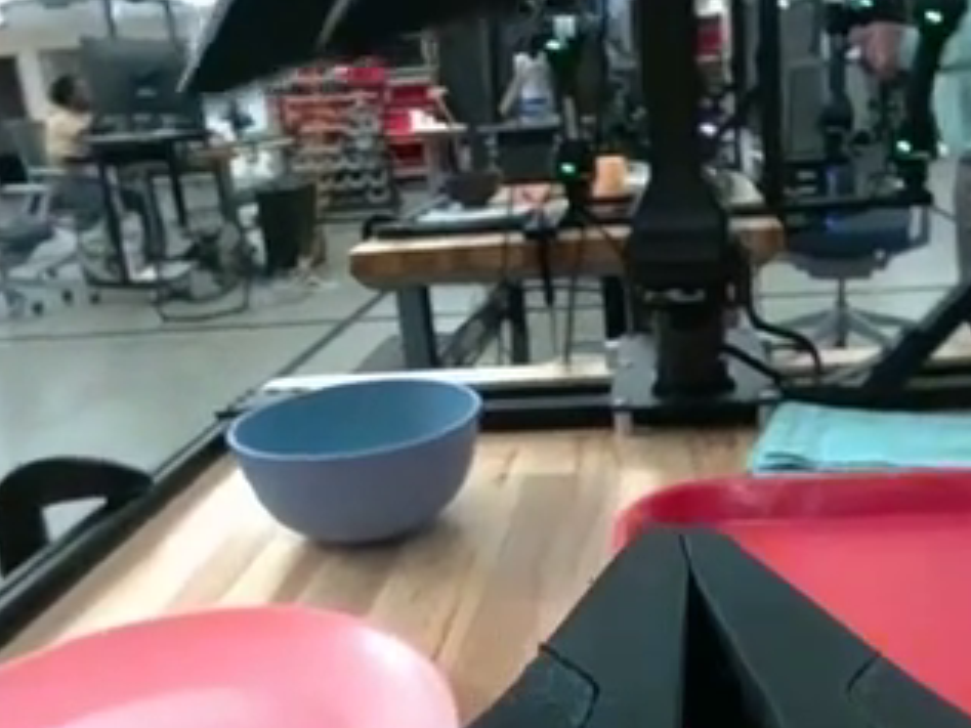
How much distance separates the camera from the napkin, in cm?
Around 69.6 centimeters.
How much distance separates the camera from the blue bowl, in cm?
Around 57.0 centimeters.
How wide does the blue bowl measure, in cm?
Around 13.5 centimeters.
